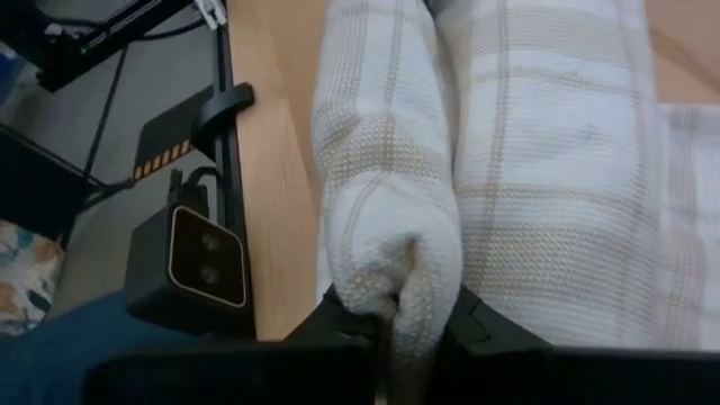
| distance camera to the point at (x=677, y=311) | 4.5 in. |
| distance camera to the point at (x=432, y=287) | 2.8 in. |
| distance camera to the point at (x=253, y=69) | 11.6 in. |
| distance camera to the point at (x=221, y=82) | 12.2 in. |
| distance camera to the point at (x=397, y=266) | 3.0 in. |
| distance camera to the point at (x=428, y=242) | 2.9 in. |
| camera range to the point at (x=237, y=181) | 9.1 in. |
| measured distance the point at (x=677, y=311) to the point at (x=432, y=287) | 3.8 in. |
